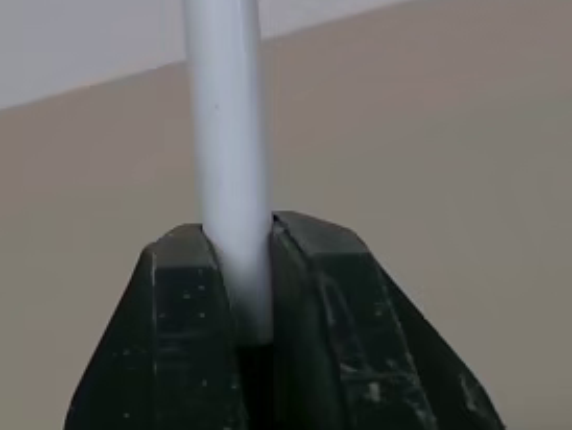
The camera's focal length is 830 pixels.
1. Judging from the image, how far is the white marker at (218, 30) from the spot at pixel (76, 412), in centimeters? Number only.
4.3
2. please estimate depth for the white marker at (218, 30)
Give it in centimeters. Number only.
8.7
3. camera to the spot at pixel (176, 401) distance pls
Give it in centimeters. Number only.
6.3
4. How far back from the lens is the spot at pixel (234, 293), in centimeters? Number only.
9.1
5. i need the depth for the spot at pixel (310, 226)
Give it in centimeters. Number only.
9.0
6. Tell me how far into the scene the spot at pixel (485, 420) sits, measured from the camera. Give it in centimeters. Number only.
6.7
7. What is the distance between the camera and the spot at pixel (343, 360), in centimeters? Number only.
6.9
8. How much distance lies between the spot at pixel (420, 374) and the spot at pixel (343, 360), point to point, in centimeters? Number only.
0.6
